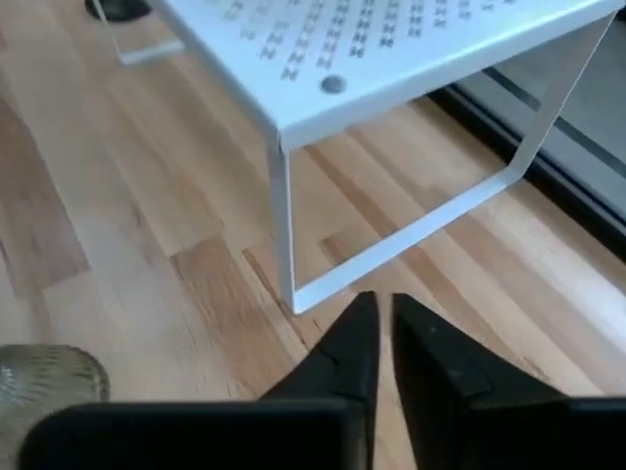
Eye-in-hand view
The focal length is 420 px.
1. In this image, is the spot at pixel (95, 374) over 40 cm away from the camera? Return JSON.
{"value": false}
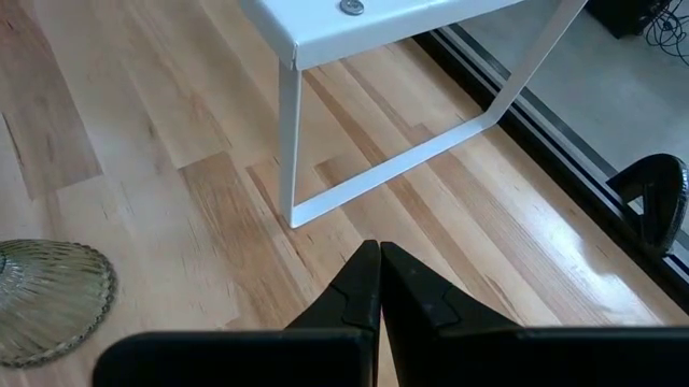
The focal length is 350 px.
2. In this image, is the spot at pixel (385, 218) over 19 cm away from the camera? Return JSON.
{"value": true}
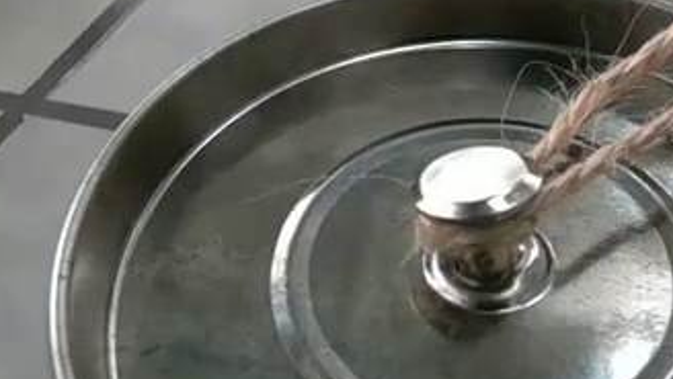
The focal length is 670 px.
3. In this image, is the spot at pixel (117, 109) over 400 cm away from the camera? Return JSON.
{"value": false}
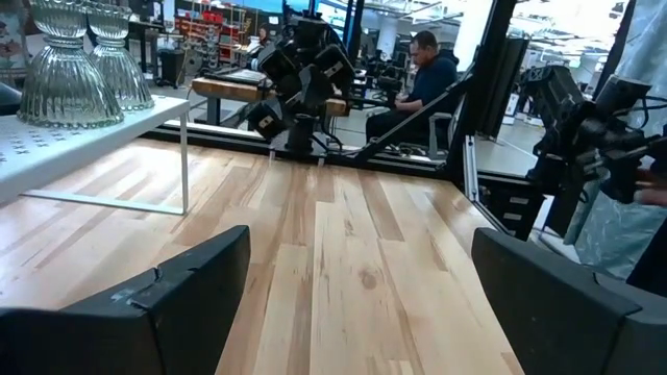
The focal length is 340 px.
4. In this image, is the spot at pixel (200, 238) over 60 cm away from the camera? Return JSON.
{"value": false}
